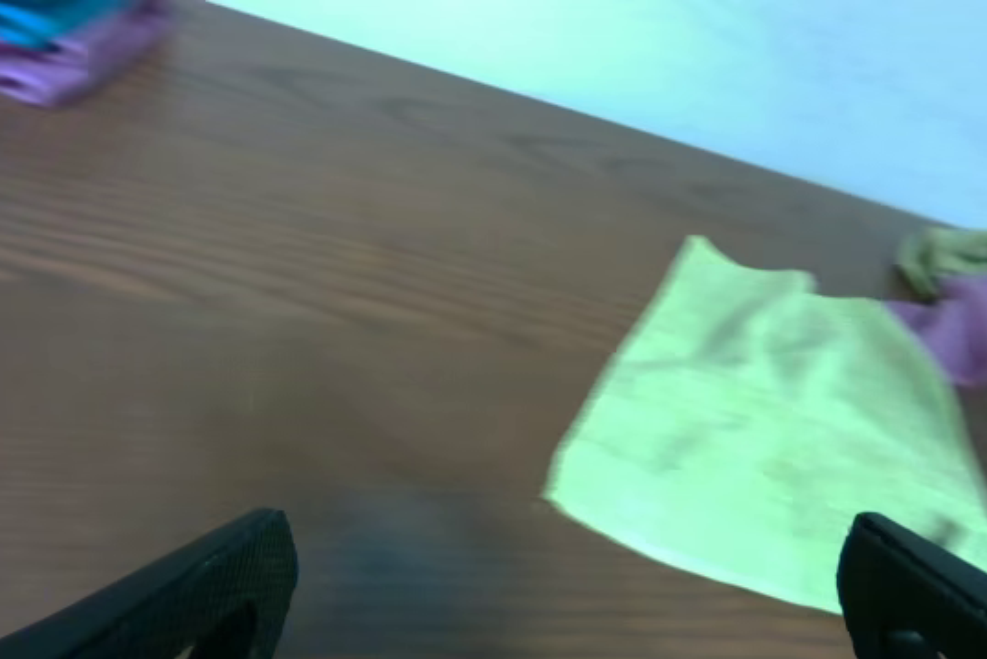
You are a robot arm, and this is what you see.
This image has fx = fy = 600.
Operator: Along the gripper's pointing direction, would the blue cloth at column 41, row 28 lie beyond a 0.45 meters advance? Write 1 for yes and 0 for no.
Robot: 0
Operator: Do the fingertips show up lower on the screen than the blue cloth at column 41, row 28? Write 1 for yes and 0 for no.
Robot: 1
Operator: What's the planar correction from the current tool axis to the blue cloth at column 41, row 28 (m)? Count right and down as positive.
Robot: [-0.278, -0.079]
